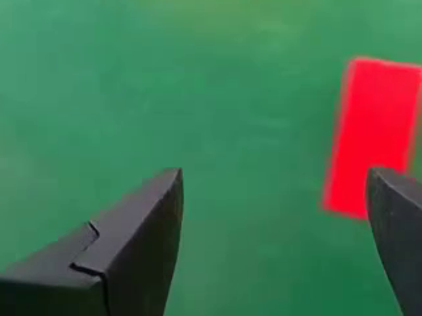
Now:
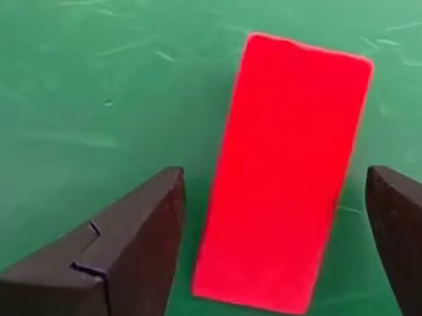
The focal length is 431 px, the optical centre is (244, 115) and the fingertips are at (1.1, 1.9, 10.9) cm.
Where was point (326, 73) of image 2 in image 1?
[397, 77]
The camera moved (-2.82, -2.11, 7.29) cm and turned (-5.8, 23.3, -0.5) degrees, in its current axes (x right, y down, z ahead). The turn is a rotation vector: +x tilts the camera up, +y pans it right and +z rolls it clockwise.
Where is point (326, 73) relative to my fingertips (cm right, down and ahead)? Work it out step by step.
Match in image 1: (397, 77)
Lens distortion: small
With the camera's turn undone = (397, 77) rotated by (5.8, -23.3, 0.5) degrees = (217, 36)
Shift in x = 217 - 326 = -109 px
Pixels from centre = 217 - 244 = -27 px
Depth = (focal length * move right - pixels from centre * move ahead) / shift = (431 * (-2.82) - (-27) * 7.29) / (-109) = (-1215.42 - (-196.83)) / (-109) = -1018.59 / (-109) = 9.3 cm
Right of the camera = (x - centre x) * depth / focal length = (326 - 244) * 9.3 / 431 = 1.8 cm
Down from the camera = (y - centre y) * depth / focal length = (73 - 115) * 9.3 / 431 = -0.9 cm
From the fingertips = (right, down, depth) - fingertips = (1.8, -0.9, 9.3) - (1.1, 1.9, 10.9) = (0.7, -2.8, -1.6) cm
Is that point where the fingertips would close? no
